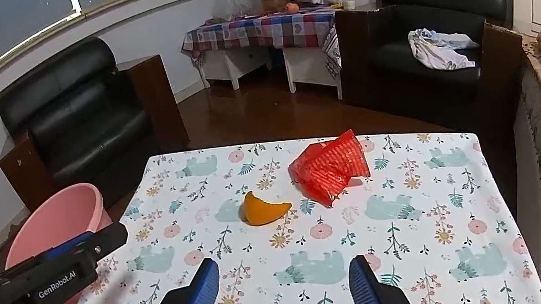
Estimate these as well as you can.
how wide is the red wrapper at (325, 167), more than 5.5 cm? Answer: yes
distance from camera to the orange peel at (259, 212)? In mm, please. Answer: It's 297 mm away.
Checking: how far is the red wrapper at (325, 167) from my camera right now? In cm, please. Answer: That's 31.2 cm.
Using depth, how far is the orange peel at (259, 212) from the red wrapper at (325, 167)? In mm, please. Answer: roughly 88 mm
